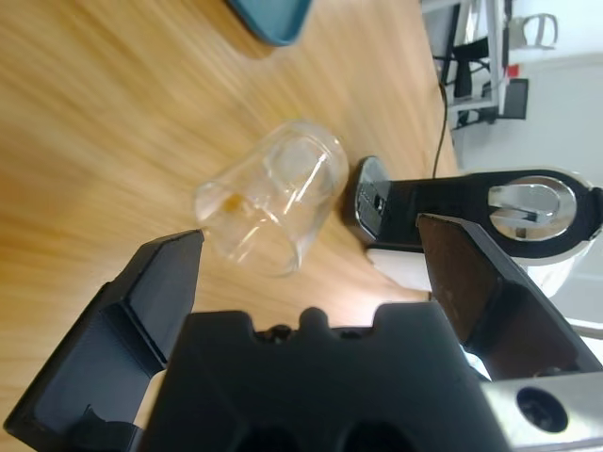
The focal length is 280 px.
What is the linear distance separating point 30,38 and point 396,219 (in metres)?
0.32

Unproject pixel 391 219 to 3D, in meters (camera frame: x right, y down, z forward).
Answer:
(0.102, -0.030, 0.340)

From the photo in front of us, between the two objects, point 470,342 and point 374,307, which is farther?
point 374,307

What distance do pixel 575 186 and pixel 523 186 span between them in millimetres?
40

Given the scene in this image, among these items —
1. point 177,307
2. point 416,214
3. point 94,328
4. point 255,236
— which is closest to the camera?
point 94,328

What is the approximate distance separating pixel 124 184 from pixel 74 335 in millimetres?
95

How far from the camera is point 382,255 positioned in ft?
1.18

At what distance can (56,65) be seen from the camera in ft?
0.36

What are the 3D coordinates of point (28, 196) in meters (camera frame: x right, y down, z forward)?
(-0.111, -0.019, 0.109)

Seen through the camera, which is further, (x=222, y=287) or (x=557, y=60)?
(x=557, y=60)

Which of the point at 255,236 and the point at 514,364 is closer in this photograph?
the point at 514,364

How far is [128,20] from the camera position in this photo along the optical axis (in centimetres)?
12.8

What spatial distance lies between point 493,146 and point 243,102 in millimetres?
2647

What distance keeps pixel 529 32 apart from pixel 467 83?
49.7 centimetres

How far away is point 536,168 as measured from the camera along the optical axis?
264 millimetres

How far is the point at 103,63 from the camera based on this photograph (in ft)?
0.40

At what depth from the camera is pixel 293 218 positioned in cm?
24.0

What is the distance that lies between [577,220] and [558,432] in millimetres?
279

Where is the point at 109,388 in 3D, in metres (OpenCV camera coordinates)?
(-0.050, 0.037, 0.070)

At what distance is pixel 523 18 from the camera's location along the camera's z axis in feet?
6.31

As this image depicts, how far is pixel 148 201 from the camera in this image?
14.6 cm

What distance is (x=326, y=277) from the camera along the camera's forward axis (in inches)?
11.57

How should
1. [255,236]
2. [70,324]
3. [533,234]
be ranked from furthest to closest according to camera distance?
[533,234]
[255,236]
[70,324]
